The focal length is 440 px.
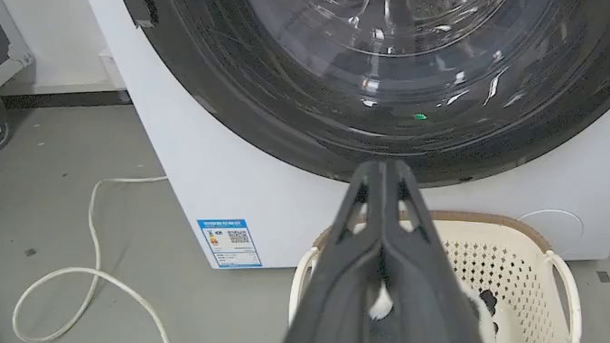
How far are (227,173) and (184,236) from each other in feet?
0.986

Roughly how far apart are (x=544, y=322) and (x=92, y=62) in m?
1.161

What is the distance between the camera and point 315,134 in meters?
0.466

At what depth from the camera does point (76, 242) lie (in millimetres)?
889

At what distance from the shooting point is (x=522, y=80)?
0.394m

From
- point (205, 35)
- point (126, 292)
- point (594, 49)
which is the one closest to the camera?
point (594, 49)

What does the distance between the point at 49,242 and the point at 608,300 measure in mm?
955

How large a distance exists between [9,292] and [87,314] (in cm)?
16.8

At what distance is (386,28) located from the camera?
1.491 ft

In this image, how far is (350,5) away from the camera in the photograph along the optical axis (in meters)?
0.447

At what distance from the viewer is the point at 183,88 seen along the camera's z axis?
19.94 inches

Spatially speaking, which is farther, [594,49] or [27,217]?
[27,217]

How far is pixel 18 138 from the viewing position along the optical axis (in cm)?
122.1

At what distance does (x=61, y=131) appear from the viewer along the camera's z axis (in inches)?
47.66

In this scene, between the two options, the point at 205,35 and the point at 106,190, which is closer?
the point at 205,35

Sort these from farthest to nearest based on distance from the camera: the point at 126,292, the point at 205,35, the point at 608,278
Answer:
the point at 126,292 → the point at 608,278 → the point at 205,35

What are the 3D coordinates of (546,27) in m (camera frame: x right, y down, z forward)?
(0.228, -0.138, 0.380)

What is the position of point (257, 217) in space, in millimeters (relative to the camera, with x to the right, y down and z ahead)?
(-63, 62, 629)

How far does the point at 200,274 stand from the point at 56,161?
555mm

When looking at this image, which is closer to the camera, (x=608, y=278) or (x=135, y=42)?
(x=135, y=42)

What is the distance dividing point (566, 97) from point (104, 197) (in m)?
0.883

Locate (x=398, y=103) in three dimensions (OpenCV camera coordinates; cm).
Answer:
(10.0, -7.3, 46.6)

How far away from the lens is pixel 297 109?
1.510ft
